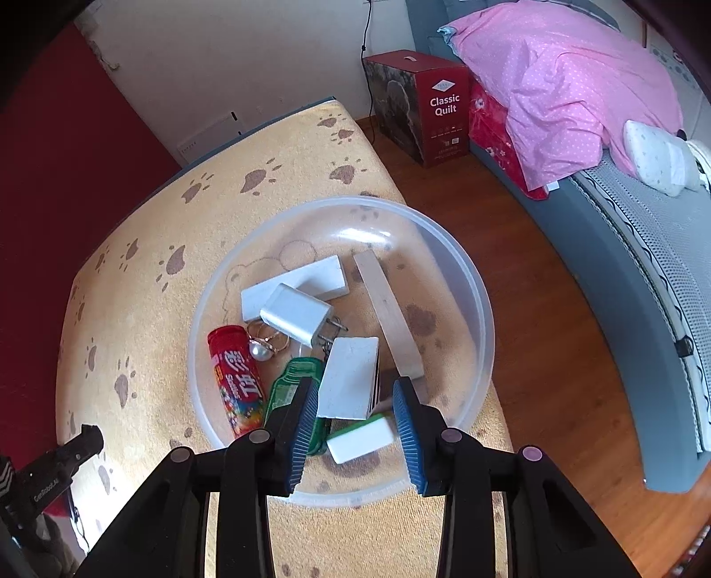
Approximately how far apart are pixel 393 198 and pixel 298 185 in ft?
0.370

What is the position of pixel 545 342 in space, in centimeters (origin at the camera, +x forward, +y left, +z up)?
(78.3, -64.9, -10.1)

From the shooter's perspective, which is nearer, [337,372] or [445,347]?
[337,372]

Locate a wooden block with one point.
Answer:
(389, 311)

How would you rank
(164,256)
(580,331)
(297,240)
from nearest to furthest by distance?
1. (297,240)
2. (164,256)
3. (580,331)

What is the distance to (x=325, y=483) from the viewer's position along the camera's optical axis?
6.56 inches

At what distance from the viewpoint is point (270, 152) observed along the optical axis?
12.88 inches

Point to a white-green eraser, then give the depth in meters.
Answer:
[360, 438], 0.148 meters

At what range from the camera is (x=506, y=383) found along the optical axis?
0.776 m

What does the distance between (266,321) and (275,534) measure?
17.1cm

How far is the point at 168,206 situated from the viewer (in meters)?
0.353

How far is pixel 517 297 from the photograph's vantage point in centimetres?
86.7

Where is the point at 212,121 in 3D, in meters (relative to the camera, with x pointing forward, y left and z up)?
(1.113, 0.824, 1.095)

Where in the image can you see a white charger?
[296,318]

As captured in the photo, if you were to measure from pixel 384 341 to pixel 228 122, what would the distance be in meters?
1.665

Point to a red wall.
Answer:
(67, 178)

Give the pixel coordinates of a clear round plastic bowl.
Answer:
[478, 311]

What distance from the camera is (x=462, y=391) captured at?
0.559 ft

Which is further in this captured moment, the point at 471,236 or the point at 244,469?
the point at 471,236

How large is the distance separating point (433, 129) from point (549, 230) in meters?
0.678

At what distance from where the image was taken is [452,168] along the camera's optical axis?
1167mm

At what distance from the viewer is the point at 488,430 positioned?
0.158 meters

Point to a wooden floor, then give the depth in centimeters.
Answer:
(511, 267), 91.4 centimeters
